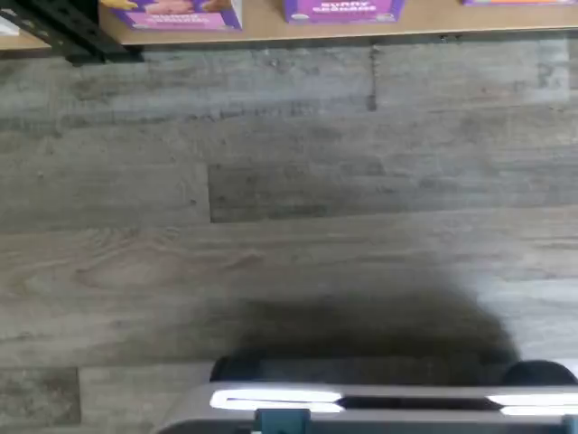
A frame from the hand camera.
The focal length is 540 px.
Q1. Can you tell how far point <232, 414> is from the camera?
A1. About 17.8 inches

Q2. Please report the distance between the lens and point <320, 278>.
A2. About 30.1 inches

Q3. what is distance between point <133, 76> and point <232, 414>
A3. About 20.3 inches

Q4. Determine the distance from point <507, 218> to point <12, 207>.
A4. About 27.4 inches

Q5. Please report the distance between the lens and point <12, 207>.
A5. About 30.7 inches

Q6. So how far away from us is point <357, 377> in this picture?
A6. About 30.1 inches

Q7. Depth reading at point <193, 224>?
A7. About 30.3 inches

